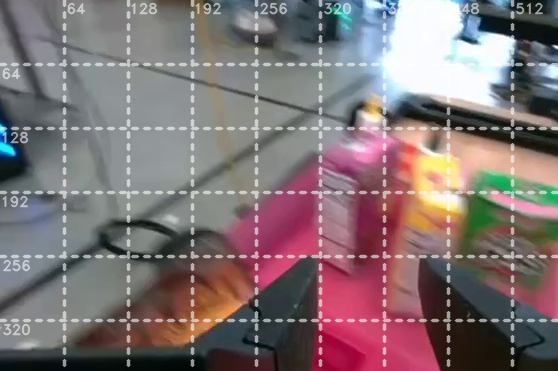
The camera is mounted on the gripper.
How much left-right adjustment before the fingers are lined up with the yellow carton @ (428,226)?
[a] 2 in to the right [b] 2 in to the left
a
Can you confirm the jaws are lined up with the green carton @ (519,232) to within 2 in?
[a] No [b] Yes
a
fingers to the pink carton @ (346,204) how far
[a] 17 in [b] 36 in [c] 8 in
c
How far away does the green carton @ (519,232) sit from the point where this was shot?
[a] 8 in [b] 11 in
b
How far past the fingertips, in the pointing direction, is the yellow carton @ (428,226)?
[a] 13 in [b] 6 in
b
